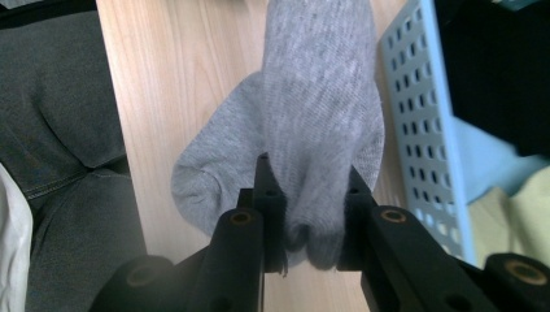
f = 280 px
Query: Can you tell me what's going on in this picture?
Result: A black gripper is holding a piece of grey fabric over a light wooden surface, with a blue basket on one side and a person's dark-trousered legs on the other.
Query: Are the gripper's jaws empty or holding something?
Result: Holding something
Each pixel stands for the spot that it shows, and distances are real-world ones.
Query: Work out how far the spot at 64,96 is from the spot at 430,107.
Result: Straight-line distance, the spot at 64,96 to the spot at 430,107: 356 millimetres.
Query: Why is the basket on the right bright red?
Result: The basket isn't red; it's light blue.
